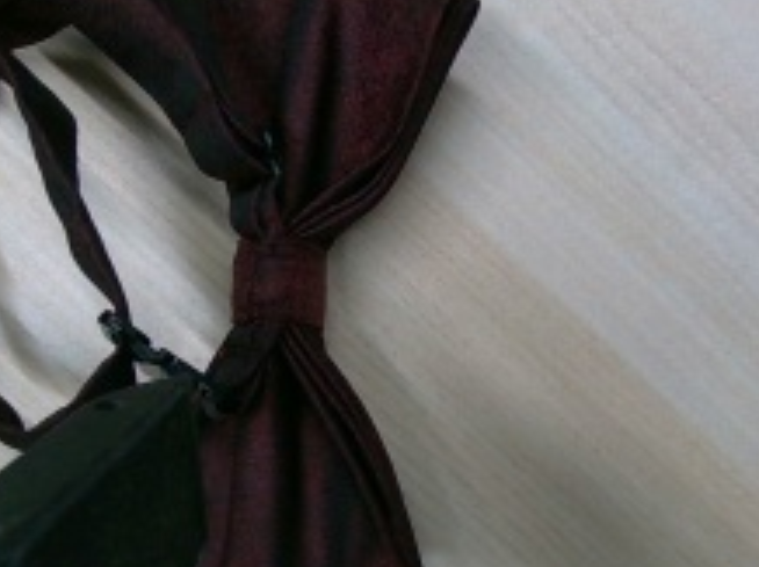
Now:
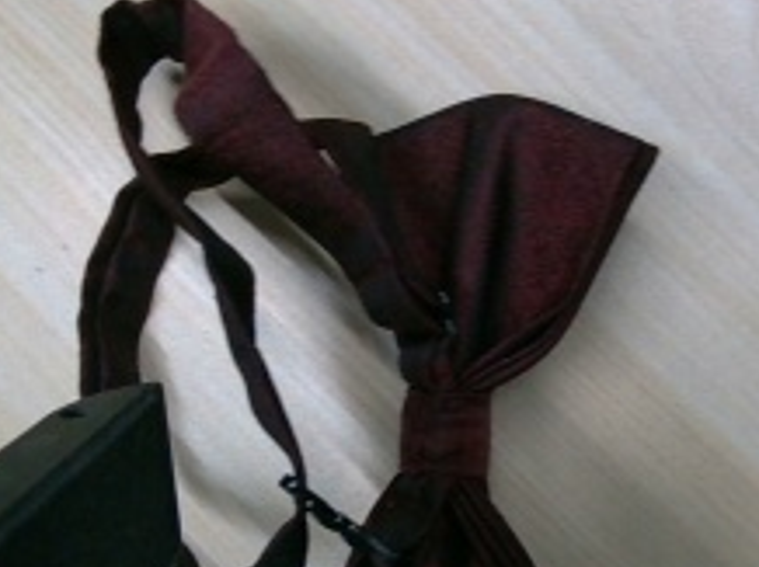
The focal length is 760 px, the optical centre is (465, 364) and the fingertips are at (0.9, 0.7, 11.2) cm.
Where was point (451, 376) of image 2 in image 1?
[279, 222]
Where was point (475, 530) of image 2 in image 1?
[306, 374]
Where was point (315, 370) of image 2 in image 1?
[149, 236]
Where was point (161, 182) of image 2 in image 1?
out of view
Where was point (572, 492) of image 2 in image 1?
[407, 346]
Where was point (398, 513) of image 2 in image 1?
[229, 360]
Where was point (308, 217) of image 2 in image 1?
[123, 49]
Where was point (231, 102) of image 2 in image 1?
out of view
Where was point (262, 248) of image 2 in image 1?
[91, 111]
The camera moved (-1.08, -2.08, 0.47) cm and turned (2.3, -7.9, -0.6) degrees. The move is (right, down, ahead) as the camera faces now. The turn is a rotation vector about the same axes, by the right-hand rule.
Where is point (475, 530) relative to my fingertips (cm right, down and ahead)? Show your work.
Match in image 1: (306, 374)
Lens distortion: small
Corrected for the turn = (306, 374) rotated by (-2.3, 7.9, 0.6) degrees = (413, 403)
Shift in y = 403 - 530 = -127 px
Pixels from centre = 403 - 364 = 39 px
Depth = (focal length · move down - pixels from centre · move ahead) / shift = (760 · (-2.08) - 39 · 0.47) / (-127) = (-1580.8 - 18.33) / (-127) = -1599.13 / (-127) = 12.6 cm
Right of the camera = (x - centre x) · depth / focal length = (475 - 465) · 12.6 / 760 = 0.2 cm
Down from the camera = (y - centre y) · depth / focal length = (530 - 364) · 12.6 / 760 = 2.8 cm
From the fingertips = (right, down, depth) - fingertips = (0.2, 2.8, 12.6) - (0.9, 0.7, 11.2) = (-0.7, 2.1, 1.4) cm
Between the fingers? no
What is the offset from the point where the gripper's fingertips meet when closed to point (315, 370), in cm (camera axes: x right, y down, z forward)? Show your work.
Match in image 1: (149, 236)
Lens distortion: small
Corrected for the turn = (149, 236) rotated by (-2.3, 7.9, 0.6) degrees = (268, 270)
Shift in y = 270 - 370 = -100 px
Pixels from centre = 270 - 364 = -94 px
Depth = (focal length · move down - pixels from centre · move ahead) / shift = (760 · (-2.08) - (-94) · 0.47) / (-100) = (-1580.8 - (-44.18)) / (-100) = -1536.62 / (-100) = 15.4 cm
Right of the camera = (x - centre x) · depth / focal length = (315 - 465) · 15.4 / 760 = -3.0 cm
Down from the camera = (y - centre y) · depth / focal length = (370 - 364) · 15.4 / 760 = 0.1 cm
From the fingertips = (right, down, depth) - fingertips = (-3.0, 0.1, 15.4) - (0.9, 0.7, 11.2) = (-3.9, -0.6, 4.2) cm
Between the fingers? no
